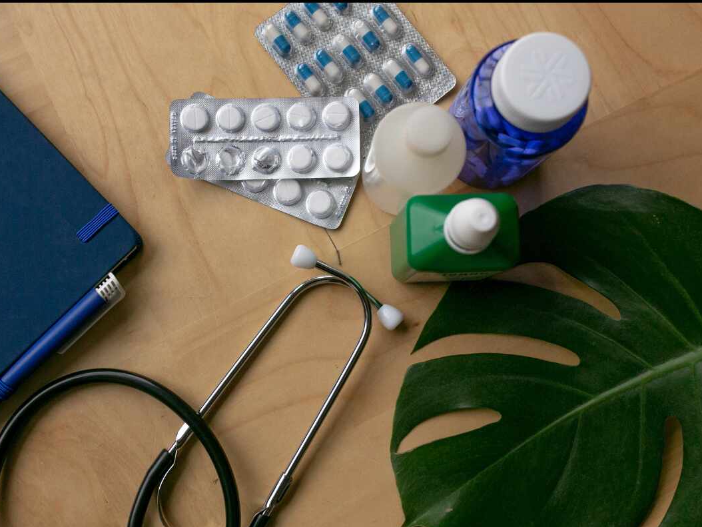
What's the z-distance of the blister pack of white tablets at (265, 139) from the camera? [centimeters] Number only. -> 37.4
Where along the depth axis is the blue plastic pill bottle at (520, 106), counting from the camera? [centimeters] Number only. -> 29.0
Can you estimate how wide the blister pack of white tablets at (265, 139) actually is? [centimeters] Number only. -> 4.1
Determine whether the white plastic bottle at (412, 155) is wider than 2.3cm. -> Yes.
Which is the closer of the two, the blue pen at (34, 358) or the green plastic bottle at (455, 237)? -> green plastic bottle
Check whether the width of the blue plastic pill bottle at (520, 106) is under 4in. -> Yes.
